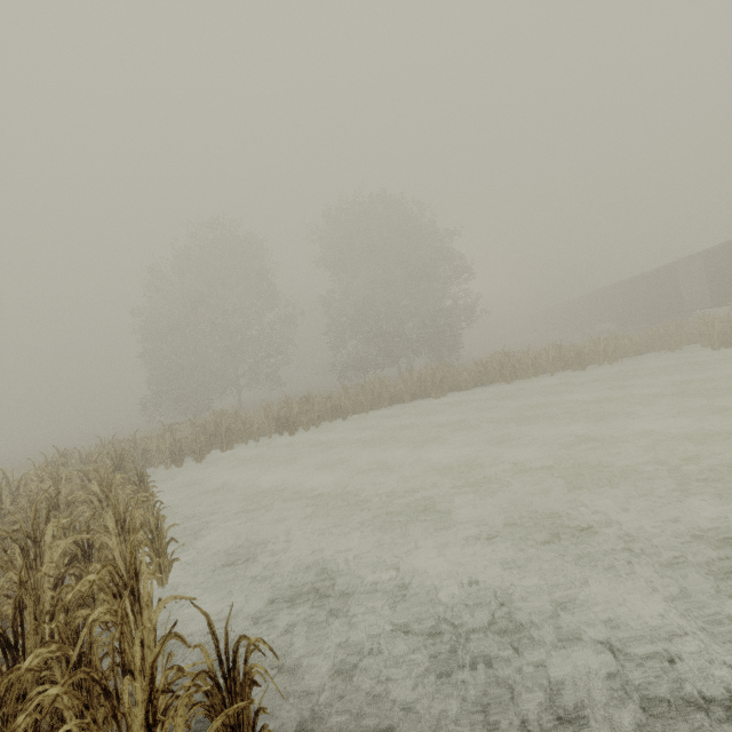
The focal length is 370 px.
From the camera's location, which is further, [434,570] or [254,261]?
[254,261]

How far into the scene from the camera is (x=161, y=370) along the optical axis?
34.2 m

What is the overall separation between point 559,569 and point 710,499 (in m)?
3.12

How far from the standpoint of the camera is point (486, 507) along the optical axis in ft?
22.5

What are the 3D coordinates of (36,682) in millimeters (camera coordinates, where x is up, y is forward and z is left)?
(-2334, 2701, 2435)

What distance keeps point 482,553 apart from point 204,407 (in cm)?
3195

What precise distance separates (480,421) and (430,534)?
9.56m

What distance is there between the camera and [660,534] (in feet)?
16.4

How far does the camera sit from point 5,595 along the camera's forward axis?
412 cm

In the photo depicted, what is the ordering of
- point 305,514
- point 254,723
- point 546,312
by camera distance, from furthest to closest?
point 546,312, point 305,514, point 254,723

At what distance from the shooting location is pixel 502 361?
21.6 metres

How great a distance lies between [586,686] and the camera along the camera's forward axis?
3.04 meters

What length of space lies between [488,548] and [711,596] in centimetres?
243

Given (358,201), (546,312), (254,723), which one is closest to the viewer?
(254,723)

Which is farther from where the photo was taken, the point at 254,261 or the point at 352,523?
the point at 254,261

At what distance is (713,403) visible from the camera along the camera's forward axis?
11062mm

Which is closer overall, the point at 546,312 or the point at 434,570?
the point at 434,570

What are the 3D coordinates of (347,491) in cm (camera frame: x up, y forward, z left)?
(-315, 920, 47)

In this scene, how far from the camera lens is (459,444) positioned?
12.1 metres

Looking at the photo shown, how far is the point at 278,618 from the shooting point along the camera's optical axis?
4625 millimetres
